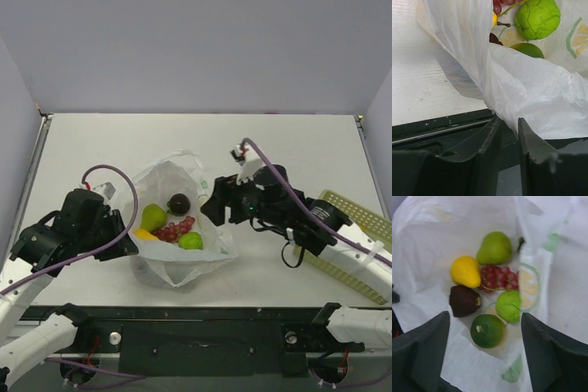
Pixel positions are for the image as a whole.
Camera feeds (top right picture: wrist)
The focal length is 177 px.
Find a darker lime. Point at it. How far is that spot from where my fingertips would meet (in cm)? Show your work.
Where the fingertips would meet: at (509, 120), depth ≈ 14.9 cm
Darker lime: at (528, 49), depth ≈ 29.6 cm
Forward = object depth − fingertip depth = 29.6 − 14.9 = 14.7 cm
Right of the fingertips ≈ 2.8 cm
Down from the fingertips ≈ -10.1 cm
Distance = √(forward² + right² + down²) = √(14.7² + 2.8² + (-10.1)²) = 18.1 cm
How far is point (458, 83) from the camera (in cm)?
30.1
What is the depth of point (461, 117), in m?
0.332
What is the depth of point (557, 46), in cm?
31.9
